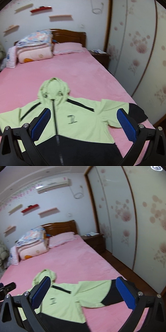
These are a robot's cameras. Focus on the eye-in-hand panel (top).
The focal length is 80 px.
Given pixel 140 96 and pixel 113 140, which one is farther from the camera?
pixel 140 96

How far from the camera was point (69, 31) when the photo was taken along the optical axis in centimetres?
146.8

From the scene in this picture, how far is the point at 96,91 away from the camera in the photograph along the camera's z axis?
2.015 ft

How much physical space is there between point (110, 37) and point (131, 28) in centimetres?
80.2

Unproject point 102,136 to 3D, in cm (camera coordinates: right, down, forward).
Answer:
(9.6, 26.7, 31.7)

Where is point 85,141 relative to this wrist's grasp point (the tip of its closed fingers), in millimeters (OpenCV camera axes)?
(12, 241, 168)

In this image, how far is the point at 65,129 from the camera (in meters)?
0.349

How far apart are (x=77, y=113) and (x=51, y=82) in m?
0.327

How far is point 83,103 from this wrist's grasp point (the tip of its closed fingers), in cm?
38.9

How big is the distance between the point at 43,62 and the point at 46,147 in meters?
1.074

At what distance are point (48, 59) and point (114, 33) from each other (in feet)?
5.201

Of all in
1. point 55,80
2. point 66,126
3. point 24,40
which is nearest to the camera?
point 66,126

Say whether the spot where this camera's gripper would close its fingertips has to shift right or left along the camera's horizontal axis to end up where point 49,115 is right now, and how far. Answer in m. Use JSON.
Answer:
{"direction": "left", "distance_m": 0.049}

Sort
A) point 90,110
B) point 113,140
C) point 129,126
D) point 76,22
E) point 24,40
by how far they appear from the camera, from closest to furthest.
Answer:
point 129,126 → point 113,140 → point 90,110 → point 24,40 → point 76,22

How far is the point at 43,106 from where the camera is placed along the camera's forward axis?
0.445m

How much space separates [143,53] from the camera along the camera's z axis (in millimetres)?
881

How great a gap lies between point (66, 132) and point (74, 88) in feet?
1.182

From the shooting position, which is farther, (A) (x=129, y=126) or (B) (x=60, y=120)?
(B) (x=60, y=120)

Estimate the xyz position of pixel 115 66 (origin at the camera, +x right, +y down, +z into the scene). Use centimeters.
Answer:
(75.8, -40.1, 172.7)

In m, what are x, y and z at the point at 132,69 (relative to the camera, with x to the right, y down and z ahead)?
(0.888, -0.244, 1.208)

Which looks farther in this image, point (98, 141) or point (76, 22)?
point (76, 22)

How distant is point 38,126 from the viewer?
0.219ft

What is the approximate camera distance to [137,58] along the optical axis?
104.1cm

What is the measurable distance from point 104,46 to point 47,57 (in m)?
1.543

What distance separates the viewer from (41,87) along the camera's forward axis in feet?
1.843

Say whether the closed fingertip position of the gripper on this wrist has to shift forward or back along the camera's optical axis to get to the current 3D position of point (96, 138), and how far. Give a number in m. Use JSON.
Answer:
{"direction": "forward", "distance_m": 0.181}

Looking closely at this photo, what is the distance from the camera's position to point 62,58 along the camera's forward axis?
3.906 ft
